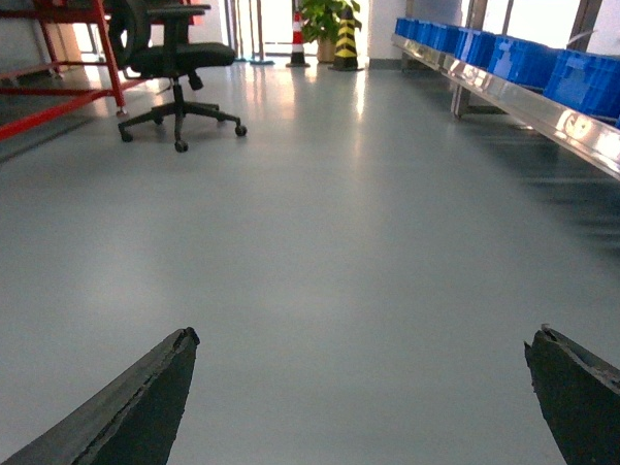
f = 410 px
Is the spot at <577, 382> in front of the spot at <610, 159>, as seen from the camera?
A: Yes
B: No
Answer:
A: Yes
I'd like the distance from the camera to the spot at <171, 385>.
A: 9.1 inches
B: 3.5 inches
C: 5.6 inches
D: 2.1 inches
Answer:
B: 3.5 inches
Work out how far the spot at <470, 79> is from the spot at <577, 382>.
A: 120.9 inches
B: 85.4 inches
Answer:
B: 85.4 inches
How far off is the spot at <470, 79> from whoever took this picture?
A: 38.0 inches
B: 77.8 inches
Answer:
B: 77.8 inches
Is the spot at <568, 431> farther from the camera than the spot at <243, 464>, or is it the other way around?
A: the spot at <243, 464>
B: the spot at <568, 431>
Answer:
A: the spot at <243, 464>
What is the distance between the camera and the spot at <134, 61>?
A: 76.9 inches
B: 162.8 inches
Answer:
A: 76.9 inches
